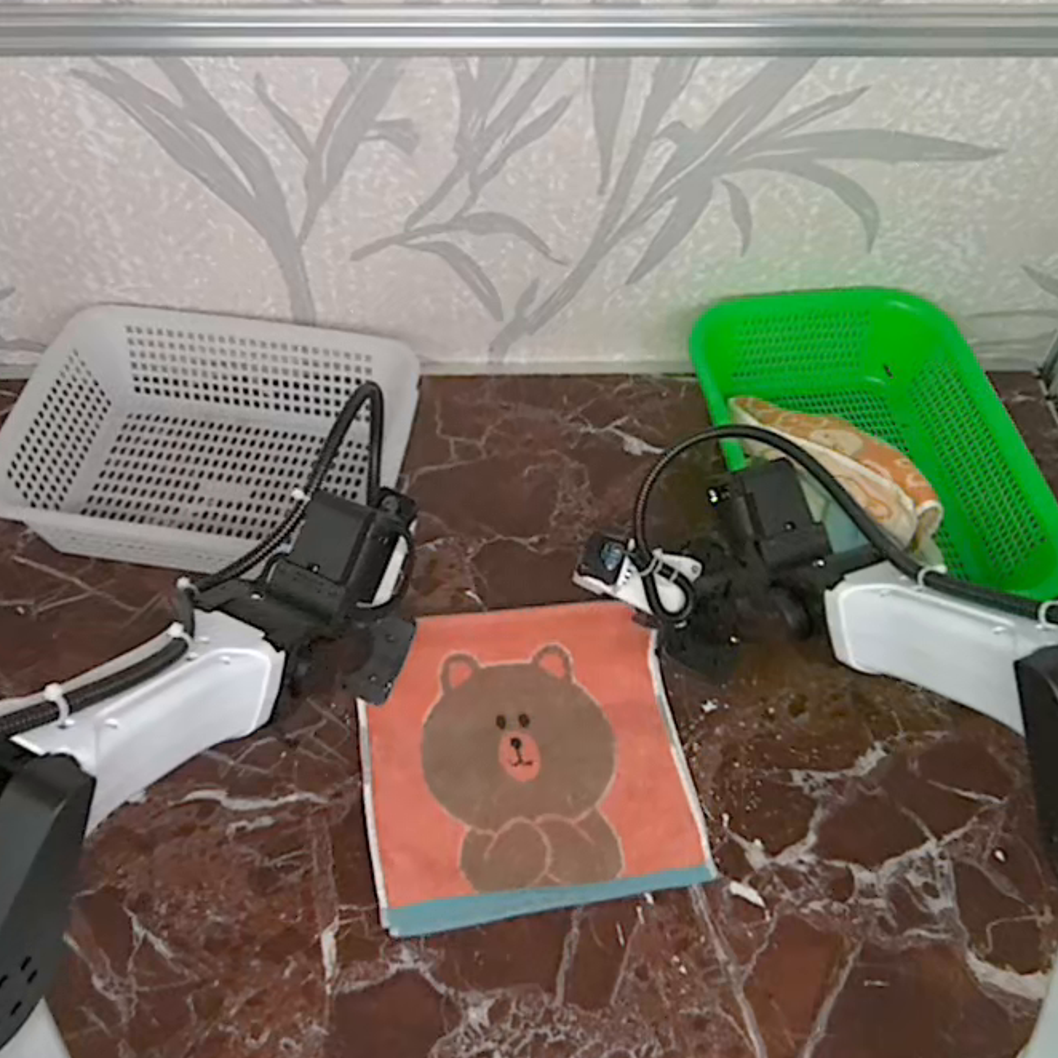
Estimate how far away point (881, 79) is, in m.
1.035
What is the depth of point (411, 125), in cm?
106.6
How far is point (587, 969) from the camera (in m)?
0.857
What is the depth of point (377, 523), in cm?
75.6
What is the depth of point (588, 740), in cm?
97.0
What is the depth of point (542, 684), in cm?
98.4
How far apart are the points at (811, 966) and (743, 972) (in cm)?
5.0
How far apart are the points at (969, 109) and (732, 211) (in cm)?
22.2
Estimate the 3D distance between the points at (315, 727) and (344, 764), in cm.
4.3
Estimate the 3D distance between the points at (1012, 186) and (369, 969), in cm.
90.4
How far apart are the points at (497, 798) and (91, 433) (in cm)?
54.3
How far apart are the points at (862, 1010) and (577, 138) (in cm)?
75.2
